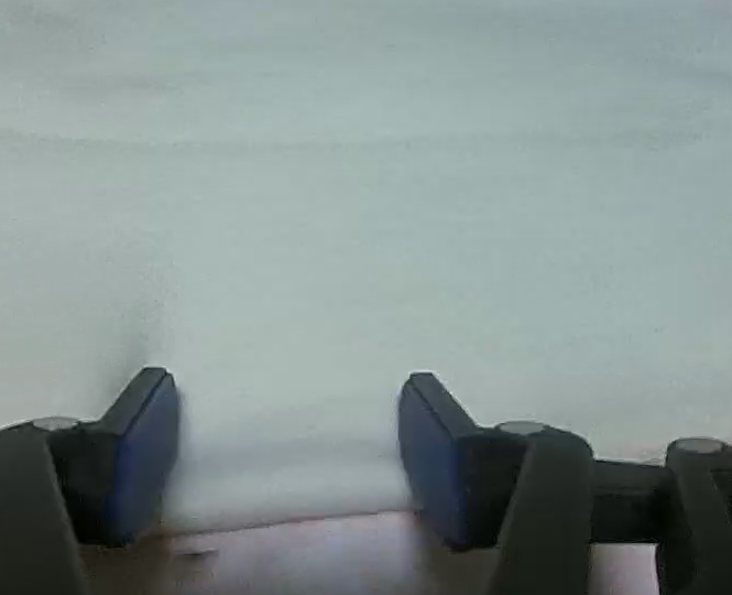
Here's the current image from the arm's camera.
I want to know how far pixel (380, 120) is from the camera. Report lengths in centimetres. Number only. 22.8
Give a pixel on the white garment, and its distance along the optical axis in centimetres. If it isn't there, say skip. (396, 138), 22.4cm
